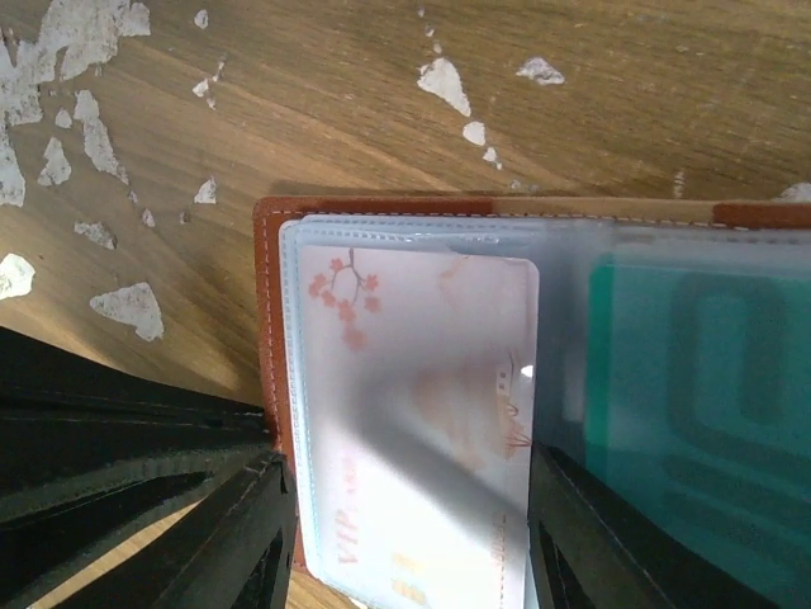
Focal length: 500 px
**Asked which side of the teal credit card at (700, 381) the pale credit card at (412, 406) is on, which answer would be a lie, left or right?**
Right

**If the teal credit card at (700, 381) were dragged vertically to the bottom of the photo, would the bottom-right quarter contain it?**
Yes

